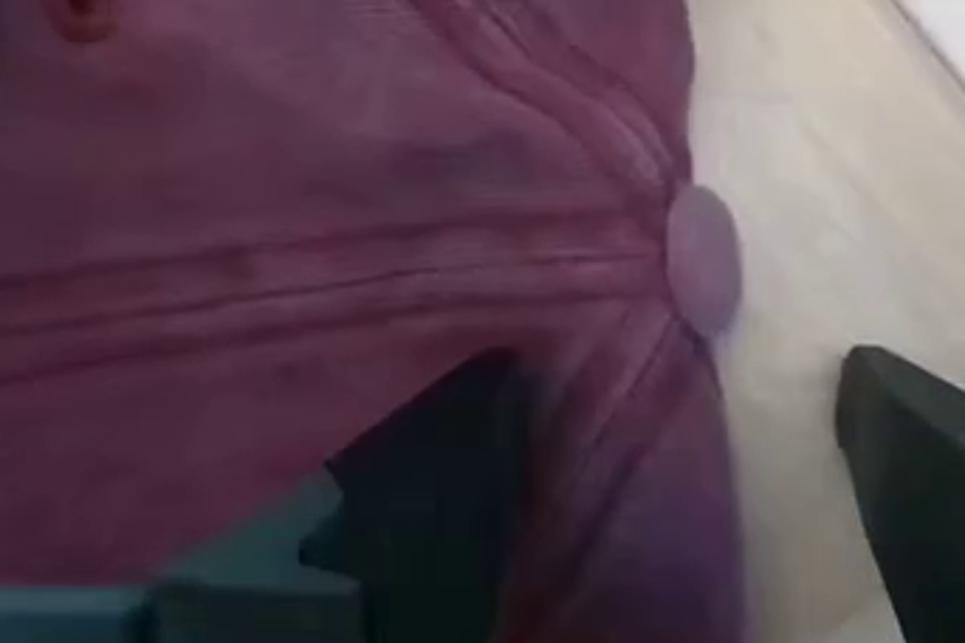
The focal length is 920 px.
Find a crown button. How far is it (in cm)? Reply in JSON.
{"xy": [703, 258], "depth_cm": 11.4}
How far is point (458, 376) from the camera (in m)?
0.090
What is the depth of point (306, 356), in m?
0.112
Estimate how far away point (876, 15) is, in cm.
11.9
